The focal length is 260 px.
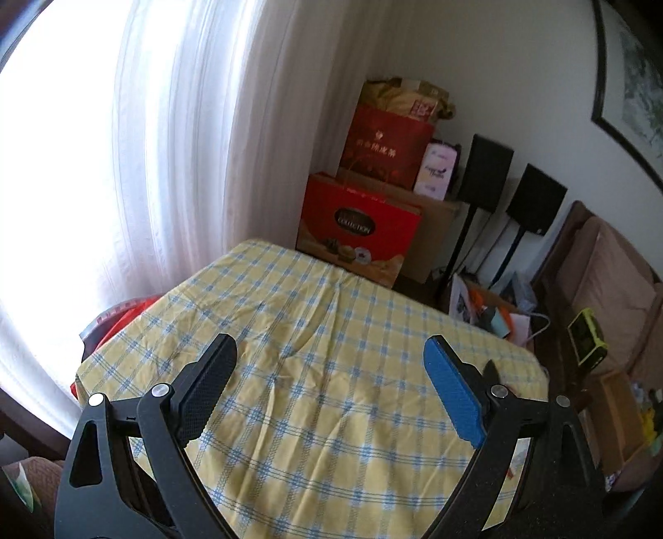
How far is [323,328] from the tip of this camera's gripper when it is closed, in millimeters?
198

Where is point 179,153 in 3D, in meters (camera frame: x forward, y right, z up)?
(0.347, -0.253, 0.191)

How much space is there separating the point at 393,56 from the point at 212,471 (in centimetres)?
117.3

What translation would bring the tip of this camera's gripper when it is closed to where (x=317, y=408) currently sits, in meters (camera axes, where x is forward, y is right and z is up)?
(0.098, -0.012, -0.106)

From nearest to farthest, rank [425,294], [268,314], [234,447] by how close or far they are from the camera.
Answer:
[234,447]
[268,314]
[425,294]

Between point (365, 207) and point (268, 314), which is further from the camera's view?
point (365, 207)

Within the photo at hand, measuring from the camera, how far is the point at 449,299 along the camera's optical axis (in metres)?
0.651

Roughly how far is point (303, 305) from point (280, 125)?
362 mm

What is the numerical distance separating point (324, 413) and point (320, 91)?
0.557 m

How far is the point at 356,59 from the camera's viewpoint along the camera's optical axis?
51.2 centimetres

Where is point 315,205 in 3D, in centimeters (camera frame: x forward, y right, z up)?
(69.7, -3.8, 17.1)

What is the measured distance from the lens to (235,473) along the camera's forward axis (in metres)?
0.151

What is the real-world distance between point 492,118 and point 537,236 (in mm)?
537

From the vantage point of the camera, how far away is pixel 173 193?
1.299 feet

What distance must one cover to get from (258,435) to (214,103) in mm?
440

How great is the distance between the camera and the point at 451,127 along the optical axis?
81.3 cm

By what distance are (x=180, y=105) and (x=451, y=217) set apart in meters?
0.690

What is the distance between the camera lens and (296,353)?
0.923ft

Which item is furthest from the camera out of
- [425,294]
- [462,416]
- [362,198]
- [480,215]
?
[480,215]

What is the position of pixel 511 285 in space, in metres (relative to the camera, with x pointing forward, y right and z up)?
(0.912, 0.797, -0.079)

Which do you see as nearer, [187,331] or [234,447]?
[234,447]

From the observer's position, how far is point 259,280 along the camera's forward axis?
375 mm

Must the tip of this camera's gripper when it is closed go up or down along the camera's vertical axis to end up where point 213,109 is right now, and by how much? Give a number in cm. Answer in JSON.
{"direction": "up", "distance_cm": 28.2}

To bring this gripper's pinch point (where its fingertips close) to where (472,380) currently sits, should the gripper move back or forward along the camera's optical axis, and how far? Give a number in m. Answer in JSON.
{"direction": "back", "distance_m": 0.059}

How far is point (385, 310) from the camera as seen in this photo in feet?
1.232

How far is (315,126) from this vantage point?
492 millimetres

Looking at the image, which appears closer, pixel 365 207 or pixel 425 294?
pixel 365 207
